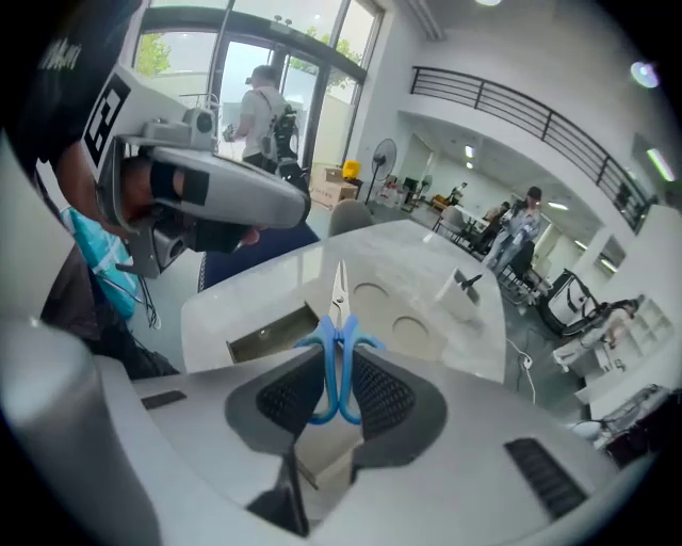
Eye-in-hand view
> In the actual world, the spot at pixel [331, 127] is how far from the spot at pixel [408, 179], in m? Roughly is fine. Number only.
3.42
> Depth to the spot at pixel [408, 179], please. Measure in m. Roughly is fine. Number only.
4.79
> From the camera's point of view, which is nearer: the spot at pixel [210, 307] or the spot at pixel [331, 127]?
spot at pixel [210, 307]
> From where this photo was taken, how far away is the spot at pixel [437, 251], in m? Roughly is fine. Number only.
0.70
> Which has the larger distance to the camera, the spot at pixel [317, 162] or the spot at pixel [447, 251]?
spot at pixel [317, 162]
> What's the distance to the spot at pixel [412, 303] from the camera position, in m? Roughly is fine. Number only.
0.40
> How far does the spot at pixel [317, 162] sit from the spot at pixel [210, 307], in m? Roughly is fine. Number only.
3.27
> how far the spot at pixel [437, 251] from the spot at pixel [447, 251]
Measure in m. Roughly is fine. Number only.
0.09
